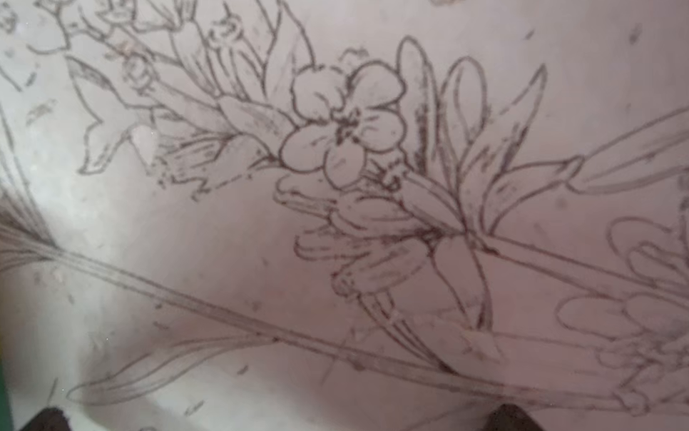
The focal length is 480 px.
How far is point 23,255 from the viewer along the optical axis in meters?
0.089

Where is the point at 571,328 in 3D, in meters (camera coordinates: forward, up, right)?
(0.101, -0.019, 0.042)

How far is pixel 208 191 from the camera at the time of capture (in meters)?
0.087

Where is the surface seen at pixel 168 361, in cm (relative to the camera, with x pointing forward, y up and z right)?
(9.9, -2.8, -3.7)

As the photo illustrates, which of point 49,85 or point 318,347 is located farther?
point 318,347

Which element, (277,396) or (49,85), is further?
(277,396)

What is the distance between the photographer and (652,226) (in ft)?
0.310

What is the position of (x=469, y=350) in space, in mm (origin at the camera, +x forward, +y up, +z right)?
(101, -24, 23)

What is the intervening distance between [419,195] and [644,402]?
2.37 inches

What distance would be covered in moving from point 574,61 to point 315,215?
1.95 inches

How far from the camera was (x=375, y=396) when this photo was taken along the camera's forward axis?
104 millimetres

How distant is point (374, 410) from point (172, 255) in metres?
0.051

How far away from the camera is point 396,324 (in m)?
0.098

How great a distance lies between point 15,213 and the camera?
0.086 metres

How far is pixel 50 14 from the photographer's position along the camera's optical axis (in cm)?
7.4

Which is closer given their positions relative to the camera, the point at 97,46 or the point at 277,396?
the point at 97,46

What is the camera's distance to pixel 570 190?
91 mm

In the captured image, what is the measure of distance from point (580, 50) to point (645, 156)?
0.021m

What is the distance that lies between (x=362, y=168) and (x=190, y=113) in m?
0.032

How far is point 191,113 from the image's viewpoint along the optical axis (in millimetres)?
82

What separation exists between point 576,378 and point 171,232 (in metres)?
0.083
